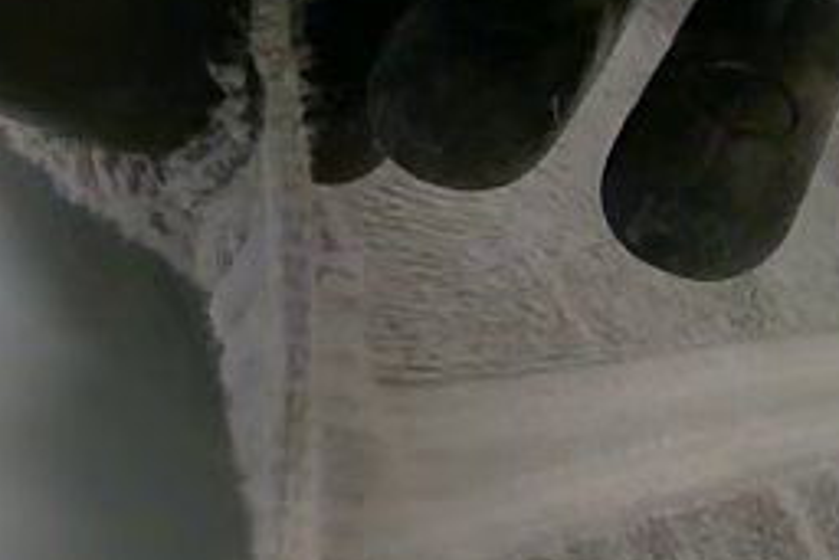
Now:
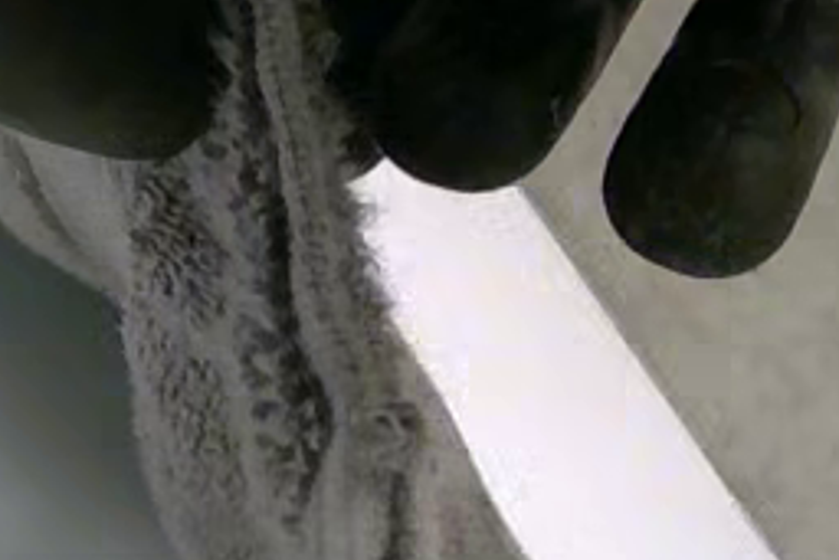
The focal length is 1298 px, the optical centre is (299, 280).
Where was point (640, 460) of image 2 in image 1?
out of view
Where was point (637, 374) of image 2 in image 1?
out of view
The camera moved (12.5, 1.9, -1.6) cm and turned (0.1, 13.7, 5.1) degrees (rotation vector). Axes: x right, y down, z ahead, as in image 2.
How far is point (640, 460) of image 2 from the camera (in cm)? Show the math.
In image 1: out of view, so can't triangulate
Depth by eye ≈ 58.2 cm
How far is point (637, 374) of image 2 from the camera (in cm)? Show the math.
In image 1: out of view, so can't triangulate
Depth by eye ≈ 63.7 cm
